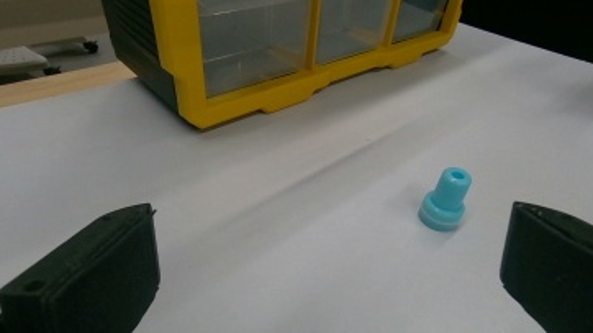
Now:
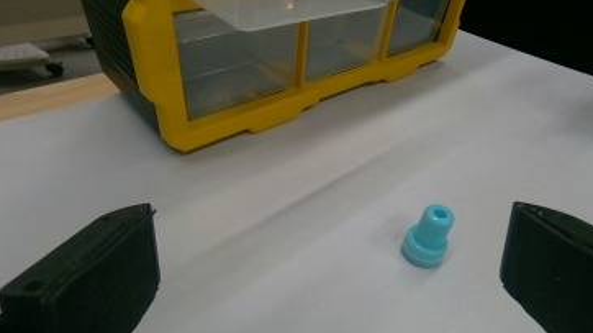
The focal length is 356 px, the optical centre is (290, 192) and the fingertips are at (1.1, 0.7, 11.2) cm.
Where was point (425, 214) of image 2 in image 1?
[443, 176]
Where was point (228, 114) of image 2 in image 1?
[243, 93]
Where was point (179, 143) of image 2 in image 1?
[197, 120]
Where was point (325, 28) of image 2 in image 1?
[331, 17]
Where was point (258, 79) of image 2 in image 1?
[268, 63]
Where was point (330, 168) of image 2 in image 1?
[343, 144]
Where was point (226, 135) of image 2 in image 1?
[242, 113]
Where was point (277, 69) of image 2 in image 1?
[288, 53]
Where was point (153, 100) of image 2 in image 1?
[173, 74]
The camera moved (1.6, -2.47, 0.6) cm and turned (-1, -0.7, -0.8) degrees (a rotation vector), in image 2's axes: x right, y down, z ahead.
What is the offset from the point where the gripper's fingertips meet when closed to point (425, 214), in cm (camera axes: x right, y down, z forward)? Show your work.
Match in image 1: (443, 176)
Lens distortion: small
With the camera's turn undone = (443, 176) rotated by (1, 0.7, 0.8) degrees = (449, 172)
Disparity in y = 172 - 214 = -42 px
Pixels from centre = 172 - 192 = -20 px
Depth = (focal length × move down - pixels from centre × move ahead) / disparity = (356 × (-2.47) - (-20) × 0.6) / (-42) = (-879.32 - (-12)) / (-42) = -867.32 / (-42) = 20.7 cm
Right of the camera = (x - centre x) × depth / focal length = (425 - 290) × 20.7 / 356 = 7.8 cm
Down from the camera = (y - centre y) × depth / focal length = (214 - 192) × 20.7 / 356 = 1.3 cm
Offset = (right, down, depth) - fingertips = (7.8, 1.3, 20.7) - (1.1, 0.7, 11.2) = (6.7, 0.6, 9.5) cm
Between the fingers? no
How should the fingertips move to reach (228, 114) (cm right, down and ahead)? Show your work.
Match in image 1: (243, 93)
Lens distortion: small
With the camera's turn undone = (243, 93) rotated by (1, 0.7, 0.8) degrees = (249, 86)
Disparity in y = 86 - 114 = -28 px
Pixels from centre = 86 - 192 = -106 px
Depth = (focal length × move down - pixels from centre × move ahead) / disparity = (356 × (-2.47) - (-106) × 0.6) / (-28) = (-879.32 - (-63.6)) / (-28) = -815.72 / (-28) = 29.1 cm
Right of the camera = (x - centre x) × depth / focal length = (228 - 290) × 29.1 / 356 = -5.1 cm
Down from the camera = (y - centre y) × depth / focal length = (114 - 192) × 29.1 / 356 = -6.4 cm
Offset = (right, down, depth) - fingertips = (-5.1, -6.4, 29.1) - (1.1, 0.7, 11.2) = (-6.2, -7.1, 17.9) cm
Between the fingers? no
